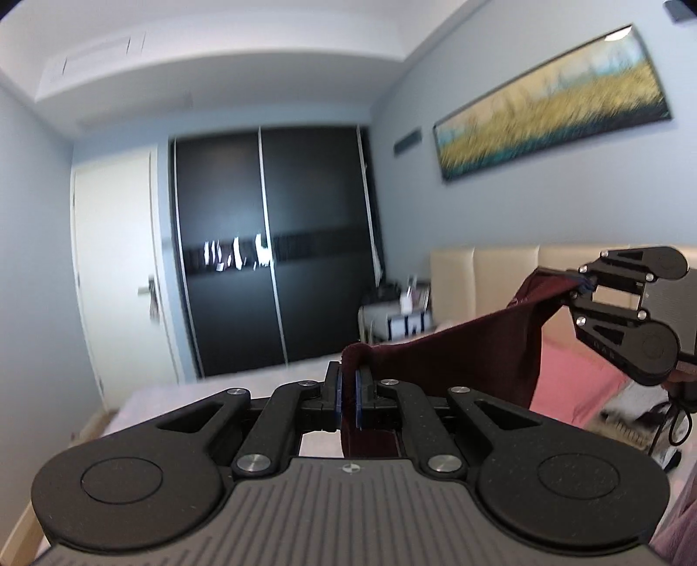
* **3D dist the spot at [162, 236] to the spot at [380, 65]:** 2.1 m
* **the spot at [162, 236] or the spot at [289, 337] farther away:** The spot at [289, 337]
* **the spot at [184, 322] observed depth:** 2.4 m
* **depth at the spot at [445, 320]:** 2.0 m
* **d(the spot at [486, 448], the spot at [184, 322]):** 2.7 m
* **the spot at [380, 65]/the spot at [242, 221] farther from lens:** The spot at [242, 221]
